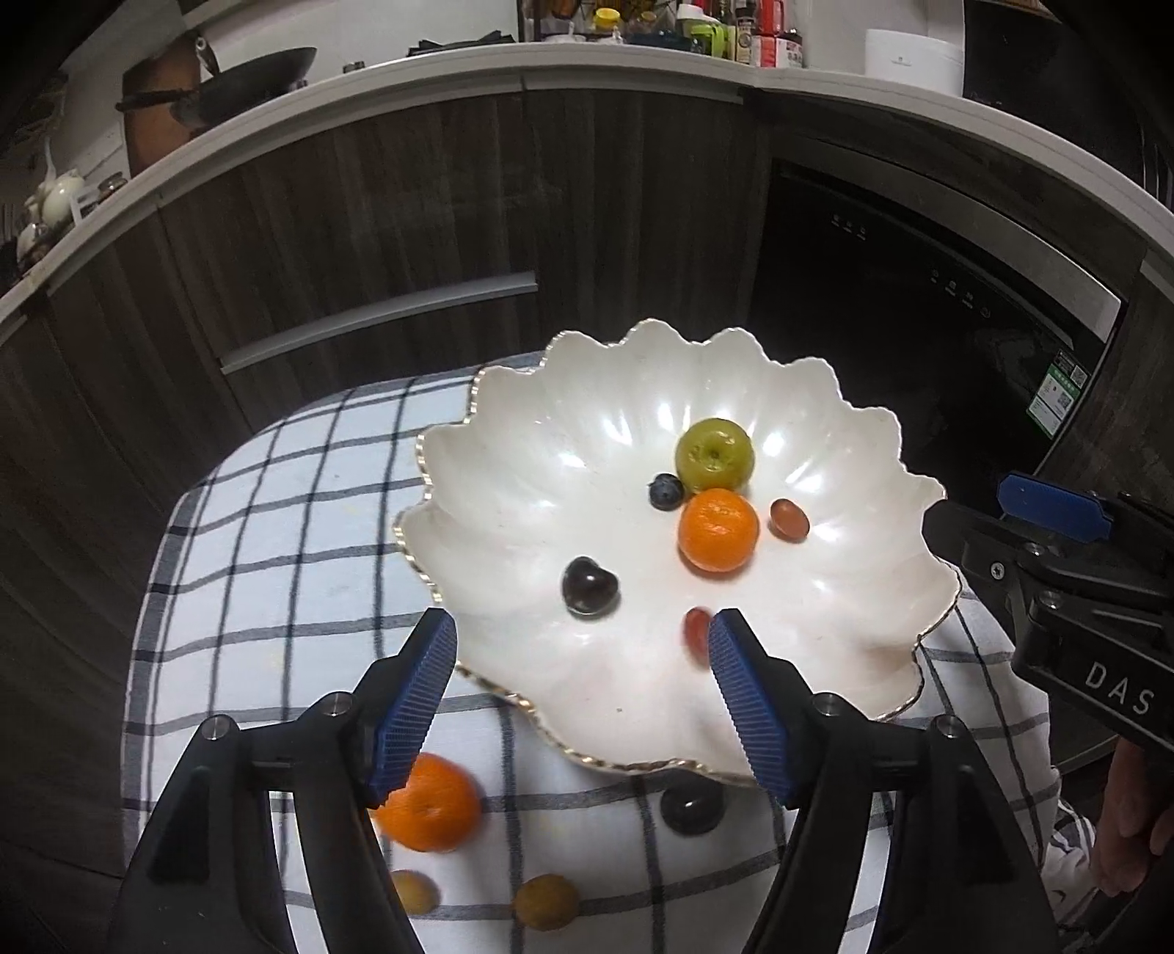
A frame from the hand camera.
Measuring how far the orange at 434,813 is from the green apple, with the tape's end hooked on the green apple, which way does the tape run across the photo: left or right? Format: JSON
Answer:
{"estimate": "left"}
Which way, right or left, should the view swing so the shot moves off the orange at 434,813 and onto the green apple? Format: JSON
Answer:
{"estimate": "right"}
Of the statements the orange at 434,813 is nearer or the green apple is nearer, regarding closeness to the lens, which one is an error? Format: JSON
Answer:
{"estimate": "the green apple is nearer"}
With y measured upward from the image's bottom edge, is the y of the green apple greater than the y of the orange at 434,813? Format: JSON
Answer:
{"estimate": "yes"}
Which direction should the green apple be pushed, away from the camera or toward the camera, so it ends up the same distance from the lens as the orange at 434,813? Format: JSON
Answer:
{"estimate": "toward the camera"}
